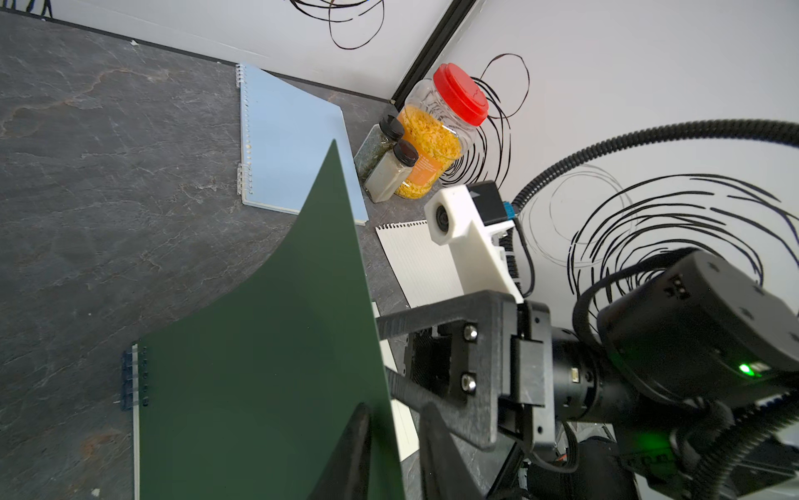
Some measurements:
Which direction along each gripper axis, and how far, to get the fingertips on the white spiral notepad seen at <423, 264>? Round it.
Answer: Right 5 cm, down 16 cm, forward 38 cm.
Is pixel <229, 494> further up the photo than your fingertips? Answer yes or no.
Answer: No.
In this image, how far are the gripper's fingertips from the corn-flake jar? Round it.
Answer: 44 cm.
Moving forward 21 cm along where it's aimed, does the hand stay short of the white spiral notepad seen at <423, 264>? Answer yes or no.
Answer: Yes.
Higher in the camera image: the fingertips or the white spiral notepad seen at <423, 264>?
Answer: The white spiral notepad seen at <423, 264>.
